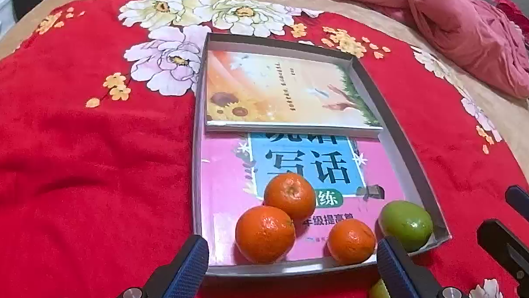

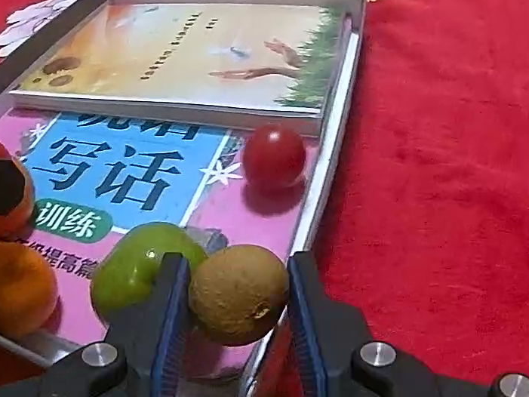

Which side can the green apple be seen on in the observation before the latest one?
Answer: right
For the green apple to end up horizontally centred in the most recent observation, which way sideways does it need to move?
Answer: right
